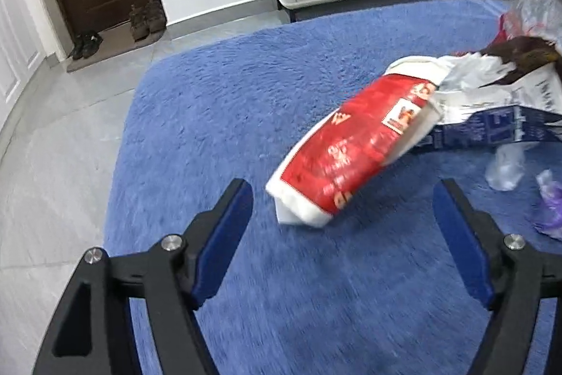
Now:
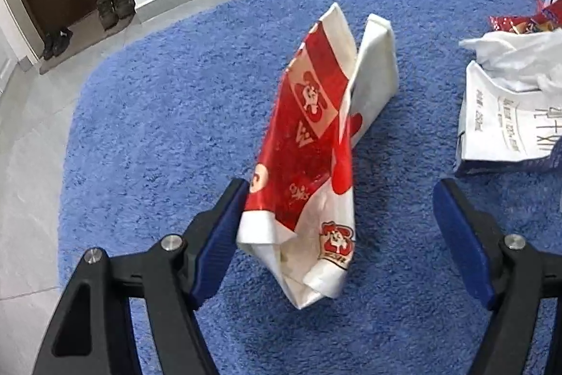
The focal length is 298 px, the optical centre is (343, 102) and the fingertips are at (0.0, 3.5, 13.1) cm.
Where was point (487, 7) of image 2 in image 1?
[458, 44]
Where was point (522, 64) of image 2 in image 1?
[455, 78]
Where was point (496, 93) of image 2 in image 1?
[433, 95]
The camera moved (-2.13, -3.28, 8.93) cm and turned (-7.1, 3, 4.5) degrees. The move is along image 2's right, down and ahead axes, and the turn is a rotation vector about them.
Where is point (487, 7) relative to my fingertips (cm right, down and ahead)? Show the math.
Same point in image 1: (458, 44)
Lens distortion: too large to triangulate
Estimated depth ~ 25.4 cm
Right of the camera ~ 14.0 cm
Down from the camera ~ -9.3 cm
From the fingertips = (right, down, depth) - fingertips = (14.0, -9.3, 25.4) - (0.0, 3.5, 13.1) = (14.0, -12.8, 12.3) cm
Would the fingertips close on that exact spot? no
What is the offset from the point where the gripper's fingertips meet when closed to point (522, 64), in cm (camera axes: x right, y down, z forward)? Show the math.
Same point in image 1: (455, 78)
Lens distortion: too large to triangulate
Estimated depth ~ 14.1 cm
Right of the camera ~ 9.8 cm
Down from the camera ~ -2.1 cm
From the fingertips = (right, down, depth) - fingertips = (9.8, -2.1, 14.1) - (0.0, 3.5, 13.1) = (9.8, -5.6, 1.0) cm
Would the fingertips close on that exact spot? no
